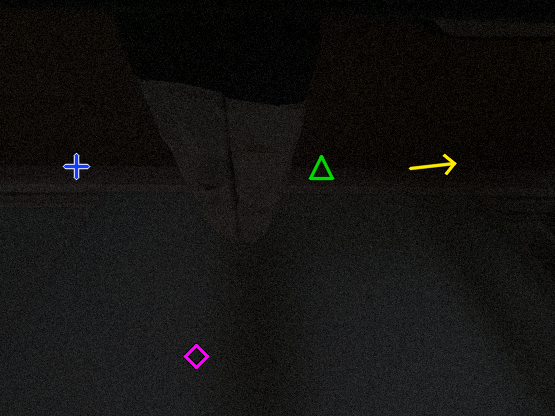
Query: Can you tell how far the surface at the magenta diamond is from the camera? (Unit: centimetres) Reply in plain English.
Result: 48.3 cm.
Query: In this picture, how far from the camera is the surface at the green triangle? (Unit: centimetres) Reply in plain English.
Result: Depth: 87.0 cm.
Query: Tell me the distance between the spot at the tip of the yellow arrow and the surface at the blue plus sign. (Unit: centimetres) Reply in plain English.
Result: About 88.6 cm apart.
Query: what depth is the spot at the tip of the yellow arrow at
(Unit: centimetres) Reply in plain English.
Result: About 86.3 cm.
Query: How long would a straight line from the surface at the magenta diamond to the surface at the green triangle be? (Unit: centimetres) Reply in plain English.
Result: About 52.3 cm.
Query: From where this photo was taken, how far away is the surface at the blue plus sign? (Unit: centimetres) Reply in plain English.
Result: It's 88.8 cm away.
